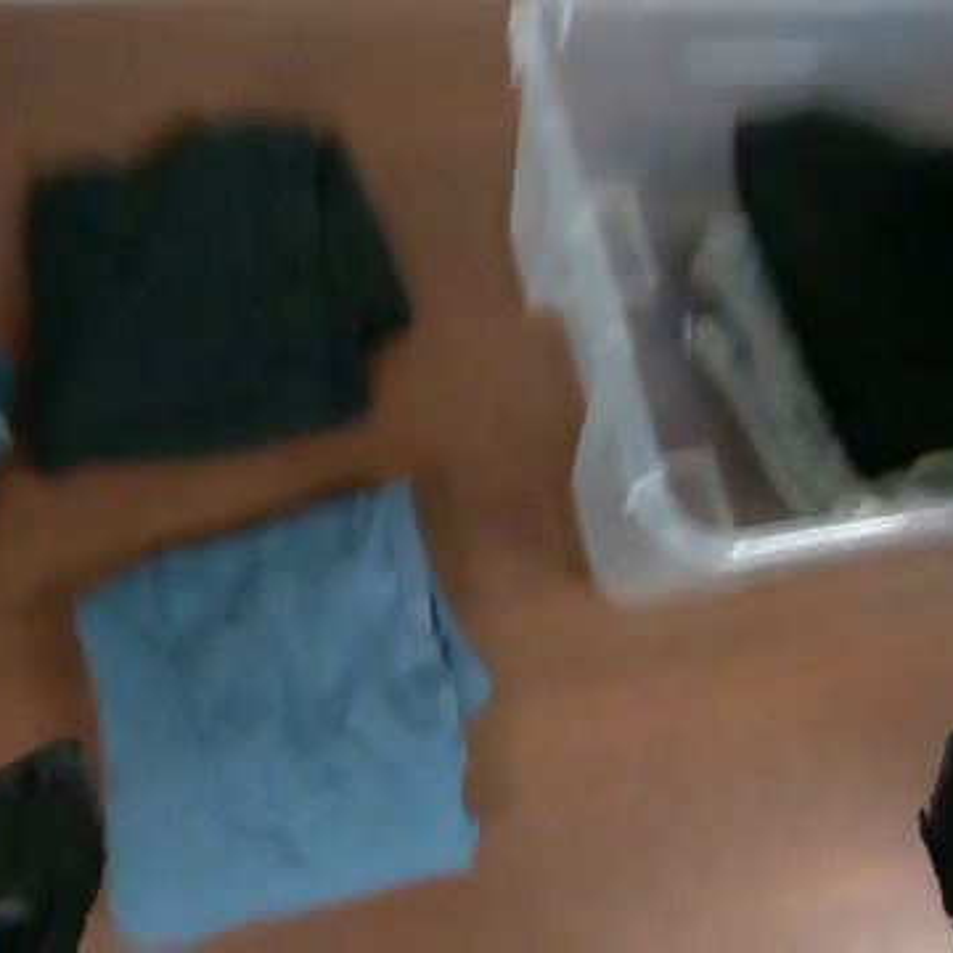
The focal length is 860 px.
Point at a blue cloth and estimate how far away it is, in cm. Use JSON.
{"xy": [271, 702], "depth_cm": 33.4}
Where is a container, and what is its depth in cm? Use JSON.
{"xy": [586, 292], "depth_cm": 32.5}
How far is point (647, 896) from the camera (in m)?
0.368
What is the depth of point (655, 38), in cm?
40.4
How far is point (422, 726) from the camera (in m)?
0.344
